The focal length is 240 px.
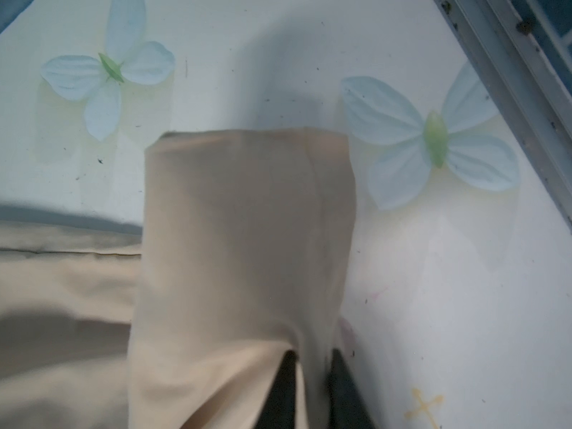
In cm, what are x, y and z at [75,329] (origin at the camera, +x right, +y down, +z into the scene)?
(-15.2, 7.8, 18.9)

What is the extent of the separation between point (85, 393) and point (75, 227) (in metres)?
0.112

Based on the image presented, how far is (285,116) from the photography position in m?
0.168

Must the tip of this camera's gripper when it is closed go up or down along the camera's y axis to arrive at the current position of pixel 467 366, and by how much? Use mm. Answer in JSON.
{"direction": "down", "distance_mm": 33}

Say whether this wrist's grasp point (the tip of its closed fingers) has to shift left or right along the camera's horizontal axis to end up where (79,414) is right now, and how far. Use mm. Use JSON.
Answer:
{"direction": "left", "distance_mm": 146}

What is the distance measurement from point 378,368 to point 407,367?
1.8 cm

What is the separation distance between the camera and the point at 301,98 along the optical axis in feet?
0.542

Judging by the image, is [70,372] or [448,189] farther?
[70,372]

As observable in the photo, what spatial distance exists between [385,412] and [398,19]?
0.768 feet

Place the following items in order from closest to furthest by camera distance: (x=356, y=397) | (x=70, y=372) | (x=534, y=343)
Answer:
(x=356, y=397) < (x=534, y=343) < (x=70, y=372)

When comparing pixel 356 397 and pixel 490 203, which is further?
pixel 490 203

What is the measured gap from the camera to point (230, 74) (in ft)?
0.585

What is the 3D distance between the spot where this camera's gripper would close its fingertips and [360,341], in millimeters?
75

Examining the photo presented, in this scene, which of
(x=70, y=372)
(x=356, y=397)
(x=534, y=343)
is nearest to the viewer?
(x=356, y=397)

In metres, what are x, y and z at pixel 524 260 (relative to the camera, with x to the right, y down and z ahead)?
(0.141, 0.025, 0.129)

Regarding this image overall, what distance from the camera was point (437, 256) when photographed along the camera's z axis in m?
0.141

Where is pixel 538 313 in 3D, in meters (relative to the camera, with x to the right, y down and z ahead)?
(0.147, 0.054, 0.126)

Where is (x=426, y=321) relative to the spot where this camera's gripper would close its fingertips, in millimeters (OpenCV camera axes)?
(80, 8, 48)

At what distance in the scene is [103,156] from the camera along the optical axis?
20.3 centimetres

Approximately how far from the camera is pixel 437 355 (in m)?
0.138

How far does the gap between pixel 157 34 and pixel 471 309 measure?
27.9 cm

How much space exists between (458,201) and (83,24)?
0.995ft

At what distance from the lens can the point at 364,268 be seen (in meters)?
0.151

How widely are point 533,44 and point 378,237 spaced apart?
0.141m

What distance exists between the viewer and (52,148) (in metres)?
0.216

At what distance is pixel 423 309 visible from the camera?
5.56 inches
